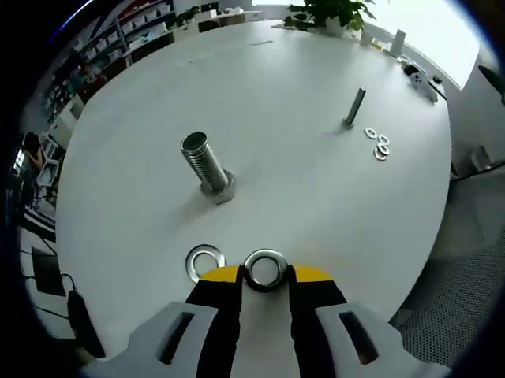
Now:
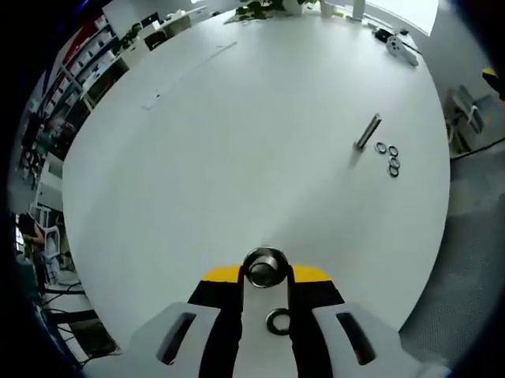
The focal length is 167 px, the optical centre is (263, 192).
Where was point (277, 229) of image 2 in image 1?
[242, 161]
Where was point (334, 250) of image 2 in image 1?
[294, 199]
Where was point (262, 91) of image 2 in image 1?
[276, 73]
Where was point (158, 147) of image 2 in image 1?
[176, 91]
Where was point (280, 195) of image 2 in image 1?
[257, 136]
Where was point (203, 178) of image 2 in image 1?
[200, 114]
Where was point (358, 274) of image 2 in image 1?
[318, 239]
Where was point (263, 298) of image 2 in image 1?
[200, 225]
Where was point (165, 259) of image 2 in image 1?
[135, 168]
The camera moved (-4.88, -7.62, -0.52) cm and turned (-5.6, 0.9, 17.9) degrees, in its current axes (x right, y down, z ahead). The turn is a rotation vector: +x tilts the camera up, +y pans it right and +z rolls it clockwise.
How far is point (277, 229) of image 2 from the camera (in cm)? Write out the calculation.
Match in image 1: (242, 161)
Lens distortion: small
Corrected for the turn = (242, 161) rotated by (5.6, -0.9, -17.9) degrees = (228, 153)
Parallax in y = 153 - 229 = -76 px
Pixels from centre = 153 - 192 = -39 px
Depth = (focal length * move down - pixels from centre * move ahead) / parallax = (167 * (-7.62) - (-39) * (-0.52)) / (-76) = (-1272.54 - 20.28) / (-76) = -1292.82 / (-76) = 17.0 cm
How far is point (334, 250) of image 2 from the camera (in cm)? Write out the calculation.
Match in image 1: (294, 199)
Lens distortion: too large to triangulate
Estimated depth ≈ 15.2 cm
